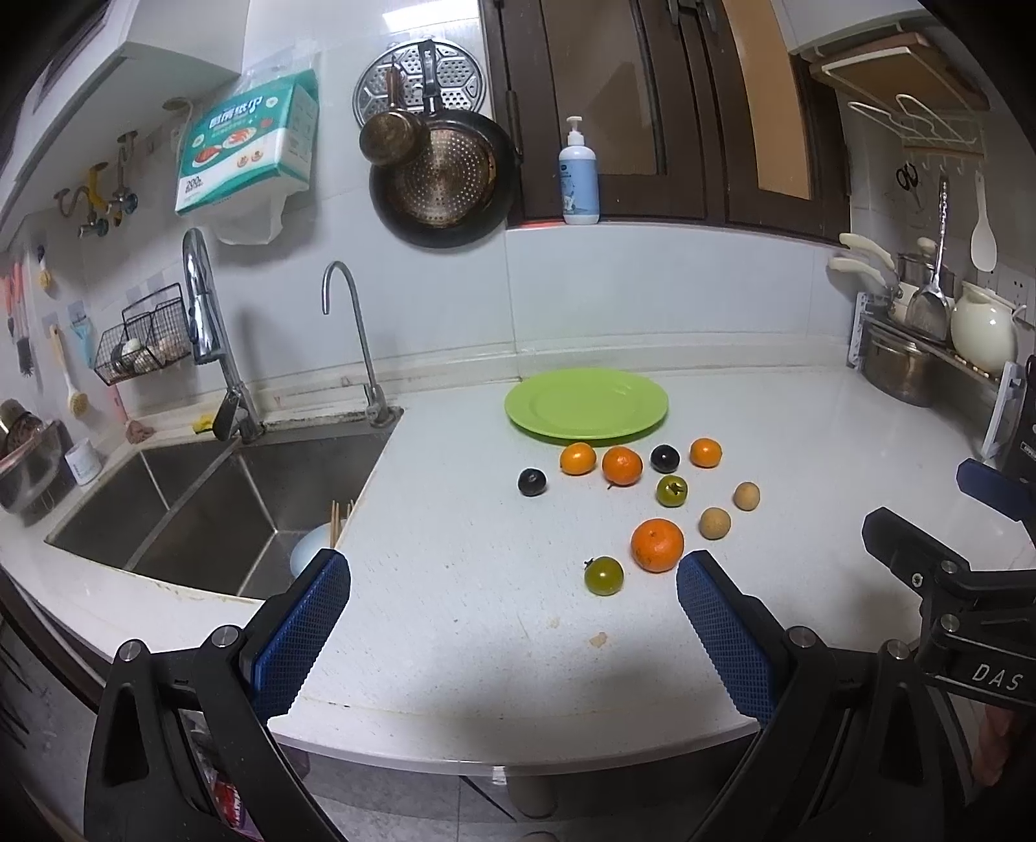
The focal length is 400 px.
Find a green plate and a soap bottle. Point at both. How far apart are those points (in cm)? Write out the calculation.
Green plate: pixel (574, 405), depth ≈ 53.8 cm
Soap bottle: pixel (581, 200), depth ≈ 52.5 cm
Gap in the image plane ≈ 31.9 cm
Depth gap = 53.8 − 52.5 = 1.3 cm
Straight-line distance = √(gap in the image plane² + depth gap²) = √(31.9² + 1.3²) = 31.9 cm
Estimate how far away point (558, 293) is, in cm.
59.5
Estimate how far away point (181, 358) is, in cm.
58.1
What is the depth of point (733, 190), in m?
0.542
